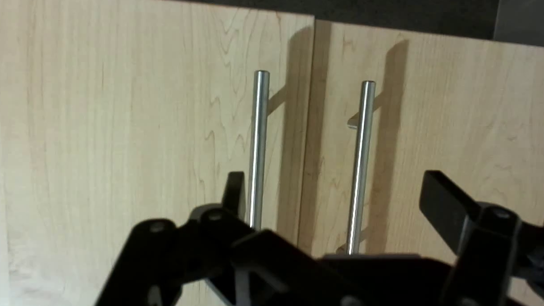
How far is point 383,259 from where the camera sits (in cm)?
9.6

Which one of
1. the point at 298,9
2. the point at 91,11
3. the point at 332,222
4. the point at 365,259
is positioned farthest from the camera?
the point at 298,9

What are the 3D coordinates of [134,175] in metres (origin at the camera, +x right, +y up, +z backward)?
(-0.113, -0.019, -0.272)

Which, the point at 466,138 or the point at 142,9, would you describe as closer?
the point at 142,9

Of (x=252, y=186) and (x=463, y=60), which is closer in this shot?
(x=252, y=186)

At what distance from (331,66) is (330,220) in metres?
0.145

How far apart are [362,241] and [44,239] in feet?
0.929

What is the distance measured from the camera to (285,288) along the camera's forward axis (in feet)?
0.257

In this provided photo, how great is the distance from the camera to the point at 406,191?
0.328m

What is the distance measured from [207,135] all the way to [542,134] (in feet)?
1.159

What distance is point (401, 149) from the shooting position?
0.320 meters

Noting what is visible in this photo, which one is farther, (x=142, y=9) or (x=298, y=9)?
(x=298, y=9)

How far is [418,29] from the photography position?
64.9 cm

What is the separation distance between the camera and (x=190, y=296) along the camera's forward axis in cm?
29.7

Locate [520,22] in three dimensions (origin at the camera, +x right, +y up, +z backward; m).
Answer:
(0.481, 0.253, -0.630)

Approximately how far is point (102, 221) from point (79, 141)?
0.068 meters

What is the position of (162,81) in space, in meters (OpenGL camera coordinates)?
(-0.088, 0.057, -0.263)

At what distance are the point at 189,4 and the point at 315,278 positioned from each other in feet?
0.798

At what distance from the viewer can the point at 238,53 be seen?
0.269 m

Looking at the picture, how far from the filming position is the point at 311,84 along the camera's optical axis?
29.2cm

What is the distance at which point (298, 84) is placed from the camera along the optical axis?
28.6 centimetres

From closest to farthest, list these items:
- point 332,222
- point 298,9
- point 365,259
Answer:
point 365,259 → point 332,222 → point 298,9

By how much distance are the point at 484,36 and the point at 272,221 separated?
65.8cm
